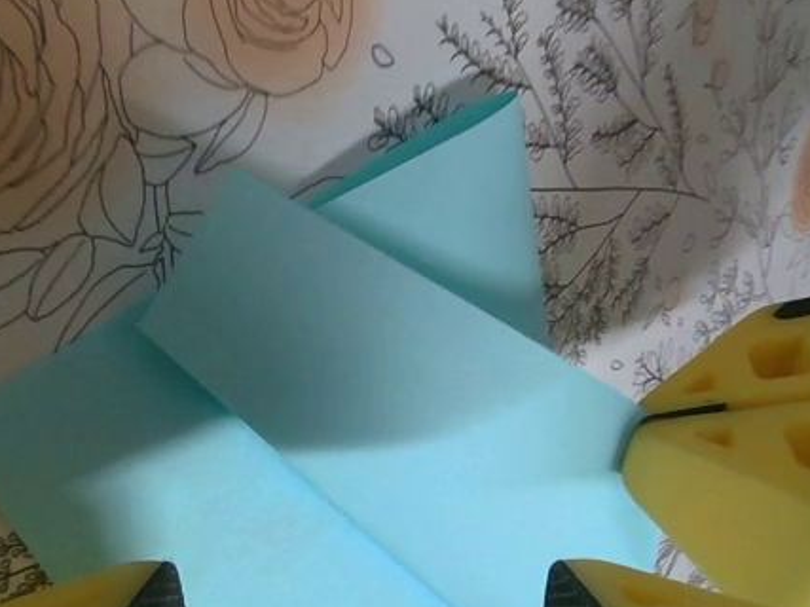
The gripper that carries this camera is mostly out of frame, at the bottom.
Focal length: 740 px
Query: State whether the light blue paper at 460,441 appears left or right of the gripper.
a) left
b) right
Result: b) right
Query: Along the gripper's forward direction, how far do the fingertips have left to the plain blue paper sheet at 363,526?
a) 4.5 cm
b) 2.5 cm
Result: b) 2.5 cm
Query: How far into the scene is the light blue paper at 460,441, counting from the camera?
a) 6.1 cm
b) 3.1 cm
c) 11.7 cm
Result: c) 11.7 cm
